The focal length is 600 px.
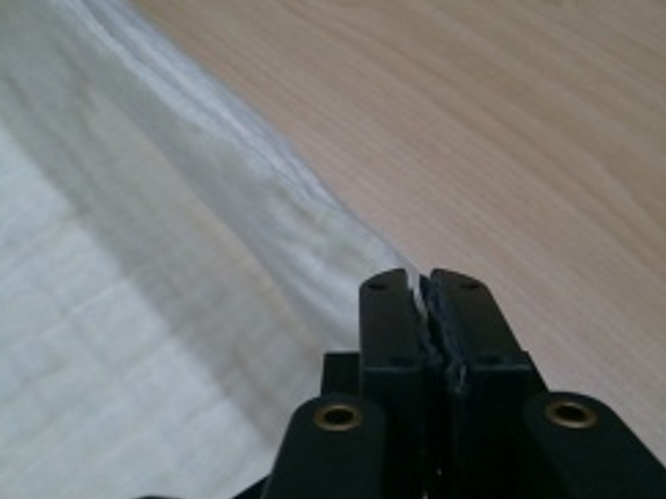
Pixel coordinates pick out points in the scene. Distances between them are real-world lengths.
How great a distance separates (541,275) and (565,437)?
12.4cm

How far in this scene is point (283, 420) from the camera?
158 mm

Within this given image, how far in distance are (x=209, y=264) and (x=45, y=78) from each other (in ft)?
0.389

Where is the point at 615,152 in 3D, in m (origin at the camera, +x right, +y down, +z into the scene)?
(0.100, -0.034, 0.206)

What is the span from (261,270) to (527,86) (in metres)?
0.126

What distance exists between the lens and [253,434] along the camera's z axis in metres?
0.157

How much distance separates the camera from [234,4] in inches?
10.50

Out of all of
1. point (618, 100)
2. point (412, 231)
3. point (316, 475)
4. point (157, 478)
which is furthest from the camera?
point (618, 100)

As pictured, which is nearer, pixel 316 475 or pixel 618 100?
pixel 316 475

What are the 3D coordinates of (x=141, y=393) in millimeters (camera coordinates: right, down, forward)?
(-52, 40, 166)

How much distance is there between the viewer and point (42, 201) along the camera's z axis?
8.19 inches

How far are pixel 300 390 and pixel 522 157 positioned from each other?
0.112 m

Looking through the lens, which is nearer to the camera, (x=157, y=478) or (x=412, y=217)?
(x=157, y=478)

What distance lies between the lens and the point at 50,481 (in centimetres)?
15.4

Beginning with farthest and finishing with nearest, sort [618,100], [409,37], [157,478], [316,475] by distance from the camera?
[409,37] > [618,100] > [157,478] > [316,475]

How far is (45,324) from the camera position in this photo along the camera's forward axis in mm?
180

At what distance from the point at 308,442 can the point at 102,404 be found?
0.119 meters

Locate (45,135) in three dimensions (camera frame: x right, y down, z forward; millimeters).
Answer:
(-105, -41, 226)

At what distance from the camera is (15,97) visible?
9.41 inches

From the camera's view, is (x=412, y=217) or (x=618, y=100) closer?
(x=412, y=217)

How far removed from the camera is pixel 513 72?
0.762 ft

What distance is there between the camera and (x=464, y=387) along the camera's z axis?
0.236 ft
